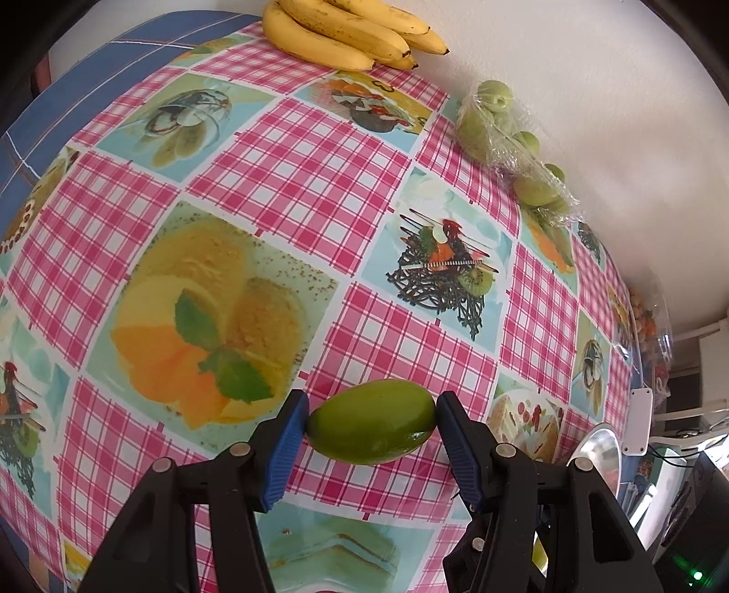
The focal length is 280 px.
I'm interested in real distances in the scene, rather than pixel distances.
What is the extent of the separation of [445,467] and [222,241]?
0.641 ft

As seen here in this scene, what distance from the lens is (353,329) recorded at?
158 millimetres

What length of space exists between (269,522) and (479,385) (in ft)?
0.528

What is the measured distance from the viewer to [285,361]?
14.0 cm

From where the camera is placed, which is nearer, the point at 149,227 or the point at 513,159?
the point at 149,227

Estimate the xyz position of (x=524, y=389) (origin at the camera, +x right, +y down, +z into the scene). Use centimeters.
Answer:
(12.8, 5.6, 20.2)

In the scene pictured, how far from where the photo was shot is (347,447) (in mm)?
101

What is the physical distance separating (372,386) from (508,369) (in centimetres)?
14.1

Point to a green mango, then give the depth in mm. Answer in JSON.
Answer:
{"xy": [372, 422], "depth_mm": 100}

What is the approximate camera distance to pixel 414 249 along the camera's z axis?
0.187 metres

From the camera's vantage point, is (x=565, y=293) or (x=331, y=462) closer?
(x=331, y=462)

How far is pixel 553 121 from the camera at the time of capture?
246 mm

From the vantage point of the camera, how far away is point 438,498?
0.509 feet

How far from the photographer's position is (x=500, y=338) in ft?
0.664

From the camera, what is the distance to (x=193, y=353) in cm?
12.2

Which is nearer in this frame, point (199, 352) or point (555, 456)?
point (199, 352)

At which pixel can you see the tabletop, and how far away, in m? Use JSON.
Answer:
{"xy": [296, 160], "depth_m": 0.166}

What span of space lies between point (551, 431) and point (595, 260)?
0.996 ft

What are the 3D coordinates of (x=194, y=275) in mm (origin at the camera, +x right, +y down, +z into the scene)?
(-95, -25, 129)
